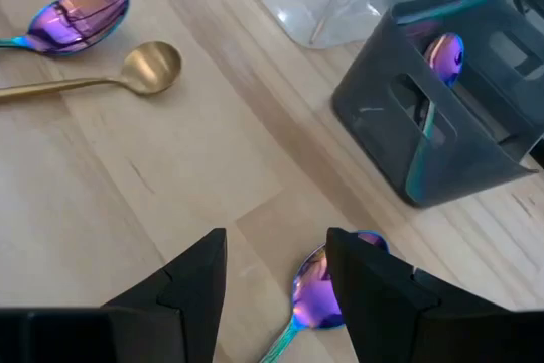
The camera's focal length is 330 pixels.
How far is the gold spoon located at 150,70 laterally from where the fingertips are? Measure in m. left: 0.074 metres
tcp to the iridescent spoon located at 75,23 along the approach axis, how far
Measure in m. about 0.120 metres
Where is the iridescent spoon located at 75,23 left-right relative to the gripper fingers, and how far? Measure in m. left: 0.116 metres
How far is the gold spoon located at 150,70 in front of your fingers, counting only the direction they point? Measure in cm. about 12.1 centimetres
